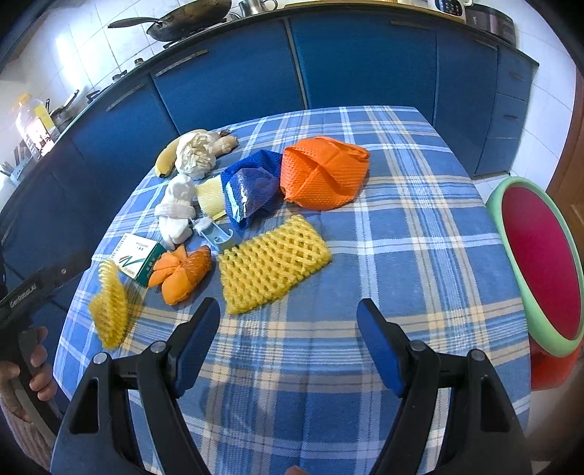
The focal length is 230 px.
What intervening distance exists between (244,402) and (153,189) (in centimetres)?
36.4

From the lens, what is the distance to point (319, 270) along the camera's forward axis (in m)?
0.174

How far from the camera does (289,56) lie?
433 mm

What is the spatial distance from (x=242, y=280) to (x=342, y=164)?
13.3 centimetres

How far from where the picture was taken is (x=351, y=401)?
11.0 centimetres

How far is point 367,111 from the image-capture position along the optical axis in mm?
337

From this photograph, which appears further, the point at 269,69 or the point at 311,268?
the point at 269,69

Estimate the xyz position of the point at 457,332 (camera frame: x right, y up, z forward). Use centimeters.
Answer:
(11.7, -6.3, 11.6)

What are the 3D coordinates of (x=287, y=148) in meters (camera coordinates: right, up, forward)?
(-0.002, 0.084, 0.191)

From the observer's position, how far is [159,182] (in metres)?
0.346

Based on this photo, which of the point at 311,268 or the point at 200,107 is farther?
the point at 200,107

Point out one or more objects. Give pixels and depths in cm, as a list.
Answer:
- littered checked table (420, 227): 17.5 cm

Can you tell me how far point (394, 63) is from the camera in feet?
1.467

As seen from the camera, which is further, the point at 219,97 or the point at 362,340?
the point at 219,97

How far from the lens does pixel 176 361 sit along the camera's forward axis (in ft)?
0.217

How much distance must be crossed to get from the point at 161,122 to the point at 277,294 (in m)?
0.629

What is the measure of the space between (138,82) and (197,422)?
72.0 cm

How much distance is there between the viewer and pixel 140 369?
57 millimetres
